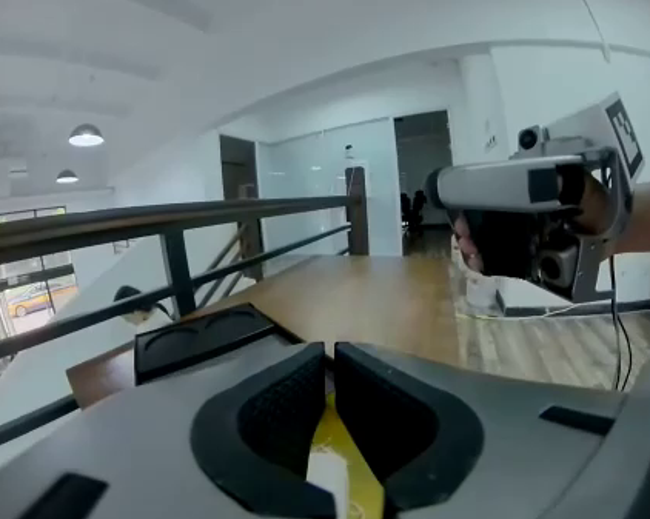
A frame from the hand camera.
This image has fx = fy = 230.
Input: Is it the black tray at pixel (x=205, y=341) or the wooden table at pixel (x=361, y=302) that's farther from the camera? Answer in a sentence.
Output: Of the black tray at pixel (x=205, y=341) and the wooden table at pixel (x=361, y=302), the one with the larger depth is the wooden table.
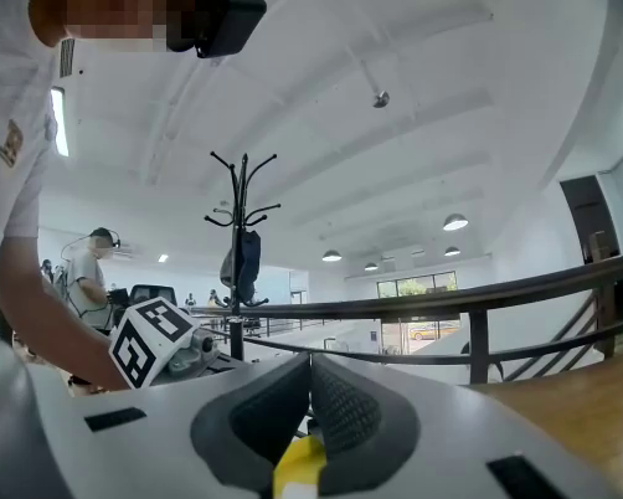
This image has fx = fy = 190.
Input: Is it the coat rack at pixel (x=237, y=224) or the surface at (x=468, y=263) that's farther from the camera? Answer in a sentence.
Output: Of the coat rack at pixel (x=237, y=224) and the surface at (x=468, y=263), the one with the larger depth is the surface at (x=468, y=263).
